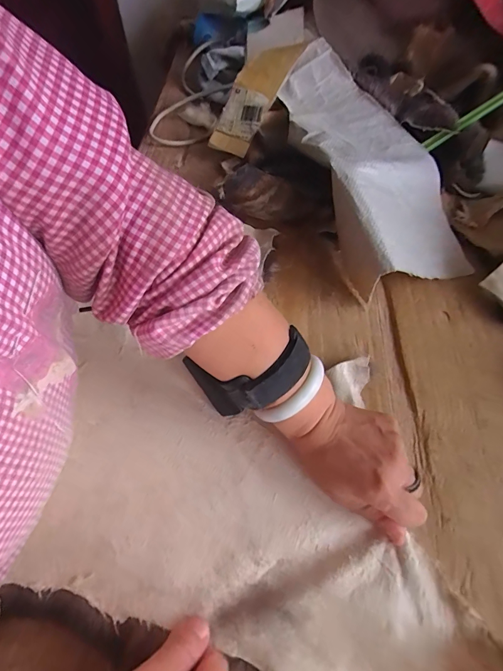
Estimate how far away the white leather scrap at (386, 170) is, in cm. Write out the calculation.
Opposite edges: (321, 38), (407, 274)
Real size ≈ 34.3 cm
Apparent size = sqrt((407 - 321)^2 + (274 - 38)^2) = 251 px
Focal length ≈ 360 px
Depth = focal length * real size / apparent size = 360 * 34.3 / 251 = 49.2 cm
